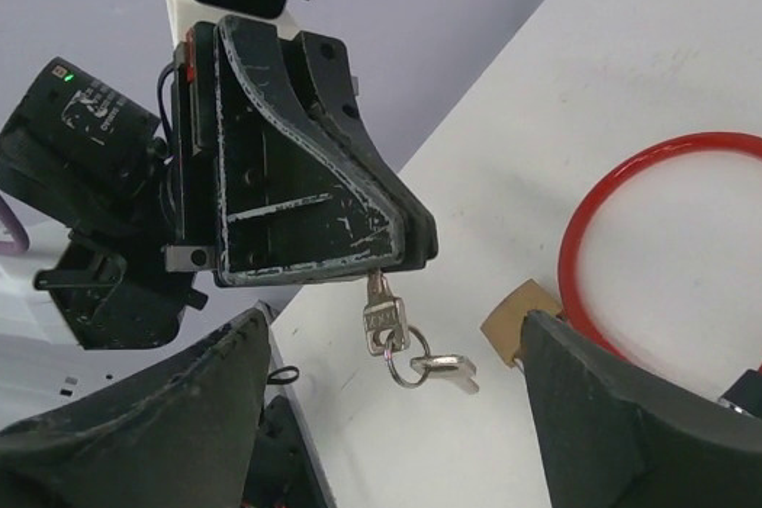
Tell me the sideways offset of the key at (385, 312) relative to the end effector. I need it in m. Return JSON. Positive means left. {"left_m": 0.003}
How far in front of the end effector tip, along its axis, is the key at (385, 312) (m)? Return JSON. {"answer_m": 0.011}
